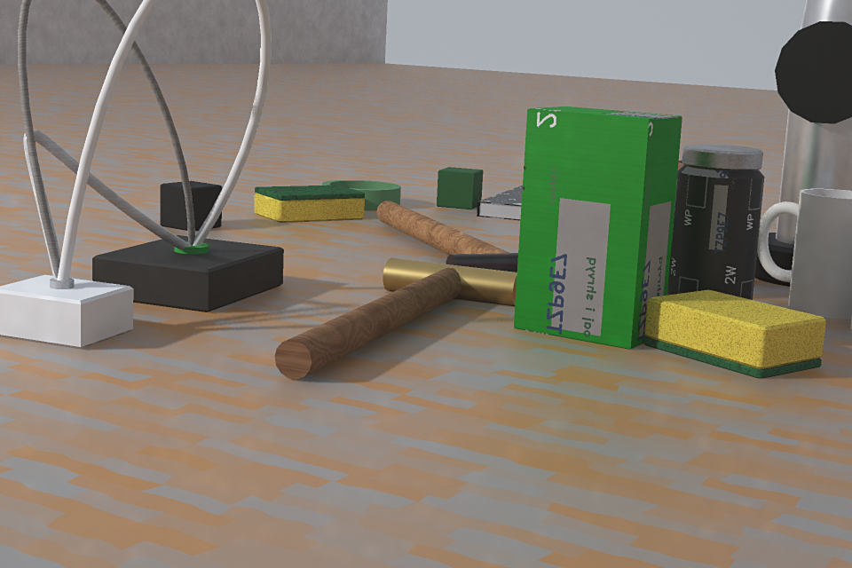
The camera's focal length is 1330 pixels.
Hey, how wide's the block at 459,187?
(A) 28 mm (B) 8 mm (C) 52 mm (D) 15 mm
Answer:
C
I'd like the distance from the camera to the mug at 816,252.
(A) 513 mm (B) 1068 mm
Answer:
B
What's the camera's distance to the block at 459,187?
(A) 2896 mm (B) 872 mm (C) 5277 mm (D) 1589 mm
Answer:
D
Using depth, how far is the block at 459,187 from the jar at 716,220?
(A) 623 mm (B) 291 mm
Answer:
A
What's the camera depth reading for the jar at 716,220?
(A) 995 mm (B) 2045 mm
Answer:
A
